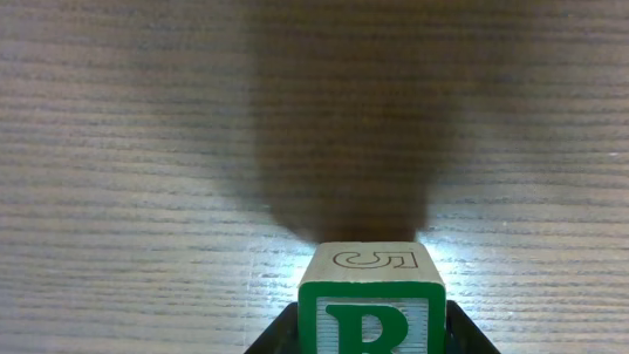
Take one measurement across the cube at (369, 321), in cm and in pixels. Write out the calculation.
Physical size ≈ 2.9 cm
Endpoints: (299, 321), (444, 321)
Size in pixels = 444 - 299 = 145 px
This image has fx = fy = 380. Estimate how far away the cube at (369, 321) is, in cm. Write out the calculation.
Distance from the camera = focal length · physical size / size in pixels = 380 · 2.9 / 145 = 7.6 cm
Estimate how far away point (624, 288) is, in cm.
12.2
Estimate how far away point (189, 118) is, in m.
0.103
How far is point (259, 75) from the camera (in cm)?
9.9
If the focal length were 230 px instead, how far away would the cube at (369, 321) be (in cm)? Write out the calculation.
Distance from the camera = focal length · physical size / size in pixels = 230 · 2.9 / 145 = 4.6 cm
